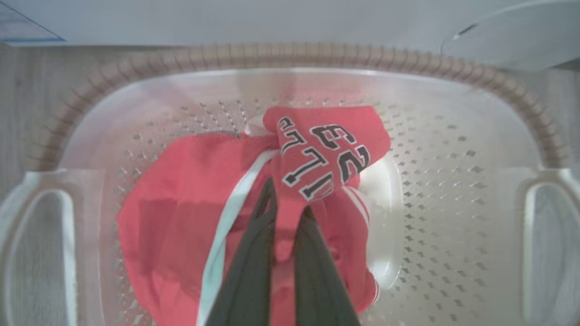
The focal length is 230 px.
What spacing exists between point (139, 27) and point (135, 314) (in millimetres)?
240

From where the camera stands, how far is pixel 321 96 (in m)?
0.165

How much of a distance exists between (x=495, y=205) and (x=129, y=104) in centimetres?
26.3

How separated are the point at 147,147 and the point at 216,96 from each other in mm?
76

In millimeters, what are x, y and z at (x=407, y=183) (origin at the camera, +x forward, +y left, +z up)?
(241, -124, -22)

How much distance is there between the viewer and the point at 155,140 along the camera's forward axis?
0.613ft

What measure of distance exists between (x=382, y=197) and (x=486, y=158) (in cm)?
13.1

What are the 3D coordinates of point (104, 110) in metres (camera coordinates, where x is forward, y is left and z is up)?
(0.142, 0.120, 0.034)

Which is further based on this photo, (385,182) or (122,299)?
(385,182)

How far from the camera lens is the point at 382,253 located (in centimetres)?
26.9

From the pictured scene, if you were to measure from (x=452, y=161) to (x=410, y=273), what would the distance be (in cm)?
12.9

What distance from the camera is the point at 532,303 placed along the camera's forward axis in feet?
0.449

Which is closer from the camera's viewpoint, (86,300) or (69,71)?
(86,300)

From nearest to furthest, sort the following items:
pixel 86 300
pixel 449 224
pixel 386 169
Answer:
pixel 86 300 < pixel 449 224 < pixel 386 169

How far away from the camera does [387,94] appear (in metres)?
0.159

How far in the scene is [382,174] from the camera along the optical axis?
0.887 ft

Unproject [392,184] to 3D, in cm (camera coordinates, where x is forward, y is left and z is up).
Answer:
(26.2, -11.8, -2.4)

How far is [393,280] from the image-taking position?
9.92 inches

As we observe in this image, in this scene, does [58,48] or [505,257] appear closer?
[505,257]

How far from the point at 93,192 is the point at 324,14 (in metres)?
0.209

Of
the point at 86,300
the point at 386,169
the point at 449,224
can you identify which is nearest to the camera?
the point at 86,300

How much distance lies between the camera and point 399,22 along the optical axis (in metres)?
0.171

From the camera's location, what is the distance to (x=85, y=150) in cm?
14.3
